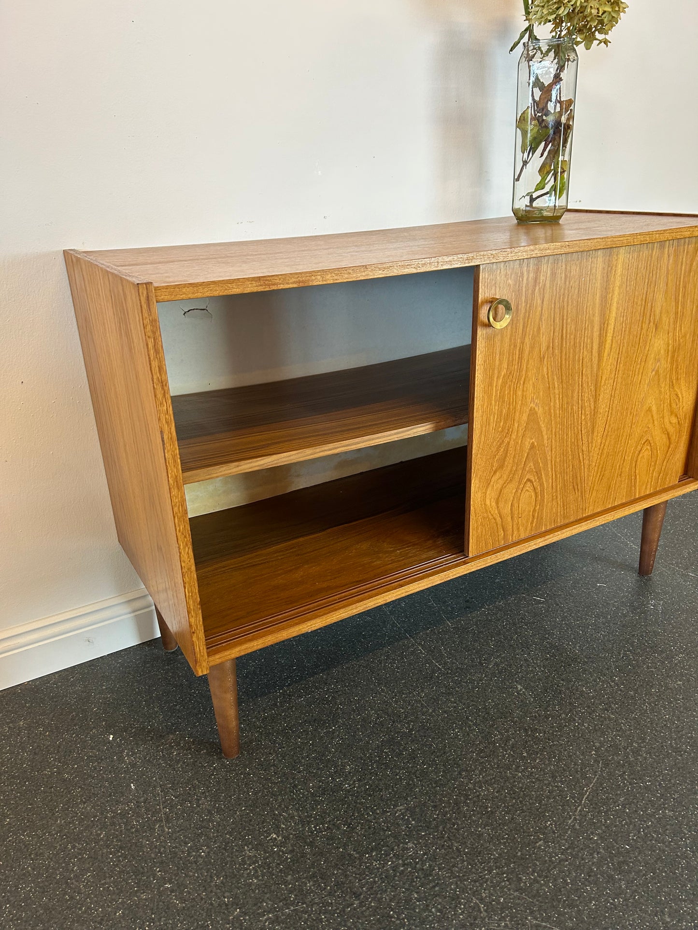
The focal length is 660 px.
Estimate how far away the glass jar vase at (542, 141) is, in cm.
112.3
